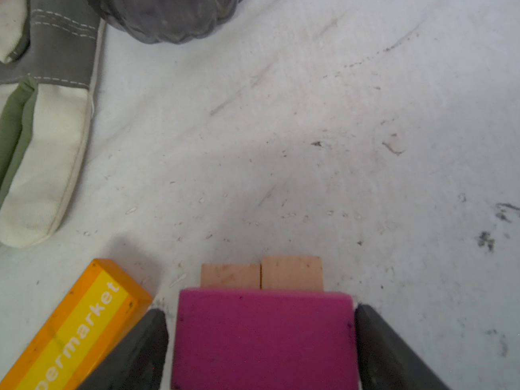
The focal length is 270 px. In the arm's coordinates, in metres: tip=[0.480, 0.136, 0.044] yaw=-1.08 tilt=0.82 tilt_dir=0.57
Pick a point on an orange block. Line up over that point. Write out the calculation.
Orange block: at (105, 303)
Spot straight below the gripper: (253, 320)
Offset right in the picture ≈ -0.063 m
Offset up in the picture ≈ 0.004 m
Picture right, in the arm's axes = (cos(yaw), sin(yaw)) = (cos(-1.08), sin(-1.08)) = (0.471, -0.882)
Picture up, in the arm's axes = (-sin(yaw), cos(yaw)) = (0.882, 0.471)
Move = offset right · picture right + offset up · picture up = -0.063 · (0.471, -0.882) + 0.004 · (0.882, 0.471) = (-0.026, 0.057) m
Goal = tip + move = (0.480, 0.136) + (-0.026, 0.057) = (0.454, 0.193) m
Distance to move = √((-0.026)² + 0.057²) = 0.063 m
Lined up to begin with (within 0.02 m)? 0.063 ≥ 0.02, so no
